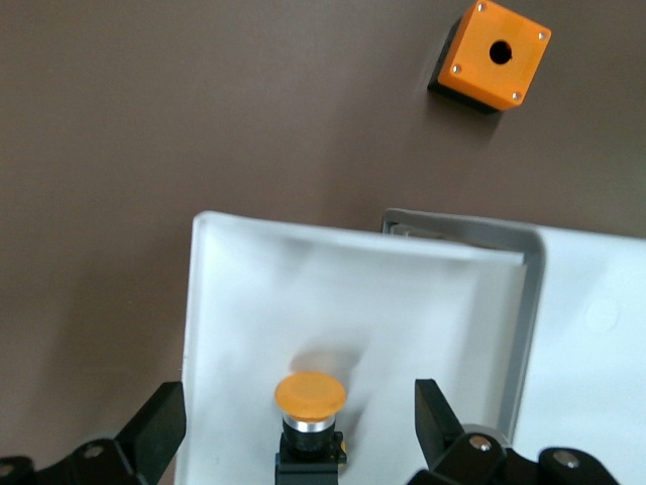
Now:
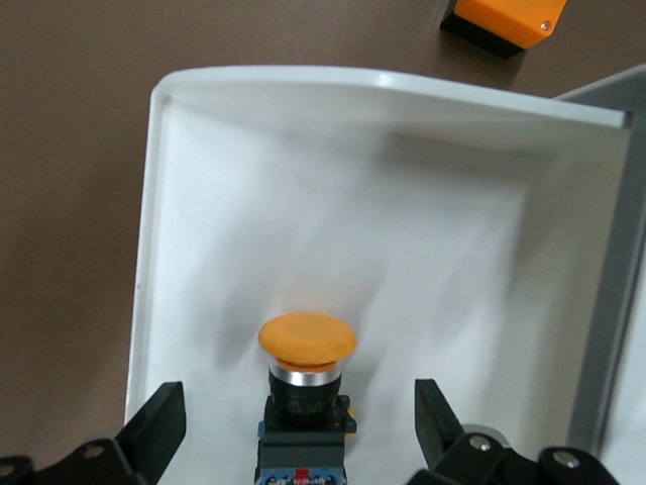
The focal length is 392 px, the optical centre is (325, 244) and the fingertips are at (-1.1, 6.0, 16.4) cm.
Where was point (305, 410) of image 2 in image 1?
[308, 448]
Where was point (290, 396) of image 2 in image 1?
[297, 438]
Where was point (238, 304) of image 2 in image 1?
[259, 366]
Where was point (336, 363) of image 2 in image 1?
[330, 416]
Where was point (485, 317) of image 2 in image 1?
[446, 370]
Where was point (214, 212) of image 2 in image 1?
[241, 301]
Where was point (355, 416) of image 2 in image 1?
[346, 449]
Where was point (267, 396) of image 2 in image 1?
[281, 433]
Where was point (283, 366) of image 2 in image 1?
[292, 417]
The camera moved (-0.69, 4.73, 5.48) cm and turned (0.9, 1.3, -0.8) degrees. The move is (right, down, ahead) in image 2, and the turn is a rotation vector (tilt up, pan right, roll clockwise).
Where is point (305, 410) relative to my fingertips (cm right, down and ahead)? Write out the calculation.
In image 1: (308, 448)
Lens distortion: small
Without the rotation = (308, 448) rotated by (-0.9, -1.3, 0.8) degrees = (296, 456)
Parallax in y = 456 - 410 = 46 px
Pixels from centre = 456 - 244 = 212 px
Depth = (focal length · move down - pixels from centre · move ahead) / parallax = (392 · 4.73 - 212 · 5.48) / 46 = (1854.16 - 1161.76) / 46 = 692.4 / 46 = 15.1 cm
Right of the camera = (x - centre x) · depth / focal length = (305 - 325) · 15.1 / 392 = -0.8 cm
Down from the camera = (y - centre y) · depth / focal length = (410 - 244) · 15.1 / 392 = 6.4 cm
From the fingertips = (right, down, depth) - fingertips = (-0.8, 6.4, 15.1) - (-1.1, 6.0, 16.4) = (0.3, 0.4, -1.3) cm
Between the fingers? yes
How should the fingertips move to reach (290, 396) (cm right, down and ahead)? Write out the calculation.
In image 1: (297, 438)
Lens distortion: small
Without the rotation = (297, 438) rotated by (-0.9, -1.3, 0.8) degrees = (285, 446)
Parallax in y = 446 - 396 = 50 px
Pixels from centre = 446 - 244 = 202 px
Depth = (focal length · move down - pixels from centre · move ahead) / parallax = (392 · 4.73 - 202 · 5.48) / 50 = (1854.16 - 1106.96) / 50 = 747.2 / 50 = 14.9 cm
Right of the camera = (x - centre x) · depth / focal length = (290 - 325) · 14.9 / 392 = -1.3 cm
Down from the camera = (y - centre y) · depth / focal length = (396 - 244) · 14.9 / 392 = 5.8 cm
From the fingertips = (right, down, depth) - fingertips = (-1.3, 5.8, 14.9) - (-1.1, 6.0, 16.4) = (-0.2, -0.2, -1.5) cm
Between the fingers? yes
